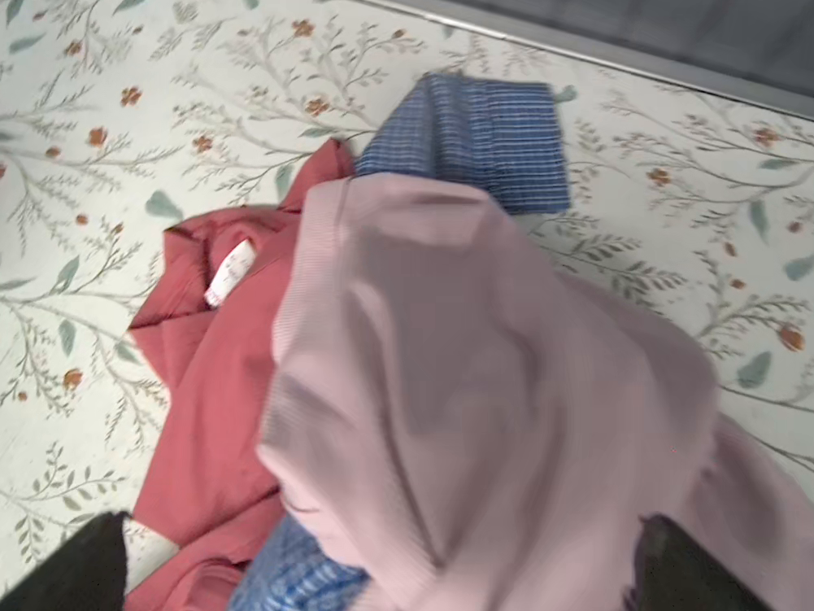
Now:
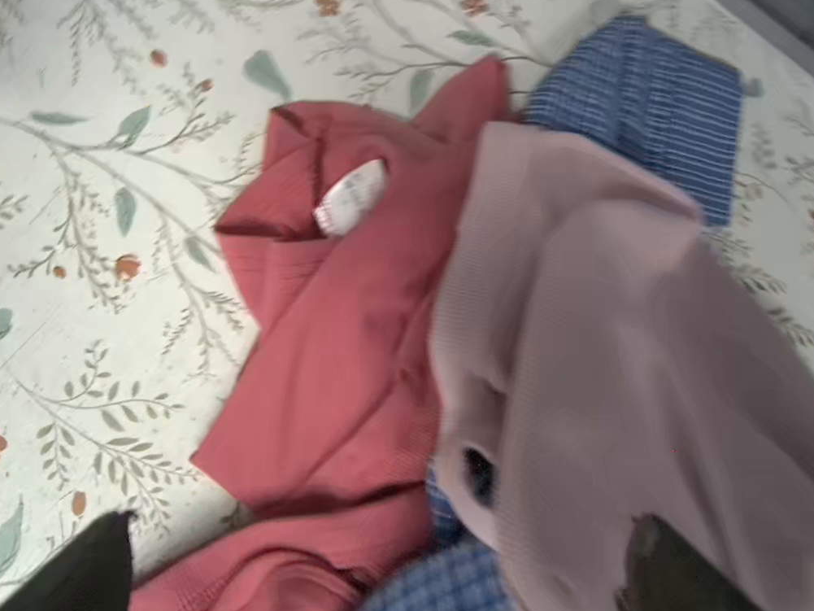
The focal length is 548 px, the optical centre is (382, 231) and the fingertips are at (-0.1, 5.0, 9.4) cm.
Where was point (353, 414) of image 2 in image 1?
[243, 438]
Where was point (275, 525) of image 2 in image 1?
[192, 546]
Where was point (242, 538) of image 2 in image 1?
[171, 566]
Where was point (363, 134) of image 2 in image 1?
[232, 225]
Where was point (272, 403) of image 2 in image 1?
[185, 450]
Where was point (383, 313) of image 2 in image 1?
[260, 354]
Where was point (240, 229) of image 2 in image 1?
[148, 323]
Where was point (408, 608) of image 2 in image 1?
[260, 560]
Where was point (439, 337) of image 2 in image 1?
[276, 352]
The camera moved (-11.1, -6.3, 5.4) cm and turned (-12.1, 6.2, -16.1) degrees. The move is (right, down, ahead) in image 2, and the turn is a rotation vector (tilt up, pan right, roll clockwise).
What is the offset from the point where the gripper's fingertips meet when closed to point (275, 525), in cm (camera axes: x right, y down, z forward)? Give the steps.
In image 1: (192, 546)
Lens distortion: small
Without the rotation = (192, 546) rotated by (12.1, -6.2, 16.1) degrees = (79, 351)
Parallax in x = 79 - 275 = -196 px
Pixels from centre = 79 - 382 = -303 px
Depth = (focal length × move right - pixels from centre × move ahead) / parallax = (548 × (-11.1) - (-303) × 5.4) / (-196) = (-6082.8 - (-1636.2)) / (-196) = -4446.6 / (-196) = 22.7 cm
Right of the camera ≈ -4.4 cm
Down from the camera ≈ 11.4 cm
Offset = (right, down, depth) - fingertips = (-4.4, 11.4, 22.7) - (-0.1, 5.0, 9.4) = (-4.3, 6.4, 13.3) cm
Would the fingertips close on that exact spot? no
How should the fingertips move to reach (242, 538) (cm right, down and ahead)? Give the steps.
In image 1: (171, 566)
Lens distortion: small
Without the rotation = (171, 566) rotated by (12.1, -6.2, 16.1) degrees = (55, 364)
Parallax in x = 55 - 242 = -187 px
Pixels from centre = 55 - 382 = -327 px
Depth = (focal length × move right - pixels from centre × move ahead) / parallax = (548 × (-11.1) - (-327) × 5.4) / (-187) = (-6082.8 - (-1765.8)) / (-187) = -4317 / (-187) = 23.1 cm
Right of the camera ≈ -5.8 cm
Down from the camera ≈ 12.2 cm
Offset = (right, down, depth) - fingertips = (-5.8, 12.2, 23.1) - (-0.1, 5.0, 9.4) = (-5.7, 7.2, 13.7) cm
Would the fingertips close on that exact spot? no
